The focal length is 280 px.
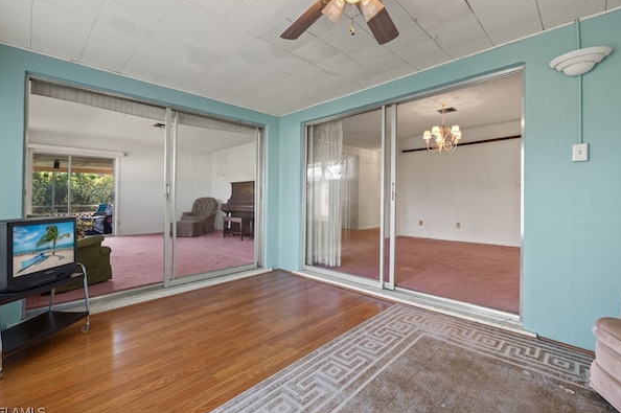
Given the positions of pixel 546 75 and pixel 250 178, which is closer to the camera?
pixel 546 75

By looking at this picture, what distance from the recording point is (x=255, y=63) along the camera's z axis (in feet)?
9.40

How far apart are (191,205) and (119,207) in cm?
94

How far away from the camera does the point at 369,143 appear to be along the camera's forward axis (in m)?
3.90

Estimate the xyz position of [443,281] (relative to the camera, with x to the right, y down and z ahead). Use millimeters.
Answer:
(1804, 1018, 3785)

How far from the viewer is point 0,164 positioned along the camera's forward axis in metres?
2.42

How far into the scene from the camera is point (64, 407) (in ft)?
5.11

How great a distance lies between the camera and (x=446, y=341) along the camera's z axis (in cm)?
231

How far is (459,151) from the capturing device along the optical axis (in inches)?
283

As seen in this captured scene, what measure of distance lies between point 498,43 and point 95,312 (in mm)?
4663

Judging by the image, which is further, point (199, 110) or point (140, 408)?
point (199, 110)

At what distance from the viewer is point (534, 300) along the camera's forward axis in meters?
2.41

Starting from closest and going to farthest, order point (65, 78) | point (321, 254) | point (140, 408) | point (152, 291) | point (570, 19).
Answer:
point (140, 408), point (570, 19), point (65, 78), point (152, 291), point (321, 254)

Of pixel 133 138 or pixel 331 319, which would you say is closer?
pixel 331 319

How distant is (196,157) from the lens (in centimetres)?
393

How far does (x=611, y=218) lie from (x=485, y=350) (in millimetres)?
1352

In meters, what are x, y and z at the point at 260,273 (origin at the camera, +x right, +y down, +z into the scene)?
(-0.78, 1.05, 4.35)

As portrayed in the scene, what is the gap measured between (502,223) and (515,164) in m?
1.38

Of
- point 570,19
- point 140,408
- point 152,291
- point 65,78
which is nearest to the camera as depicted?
point 140,408

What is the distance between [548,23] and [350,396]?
10.3ft

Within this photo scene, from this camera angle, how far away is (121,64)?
2.85 metres

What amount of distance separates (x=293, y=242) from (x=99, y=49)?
3322 millimetres

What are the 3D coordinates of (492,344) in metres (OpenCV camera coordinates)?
(1.47, 1.11, 2.26)
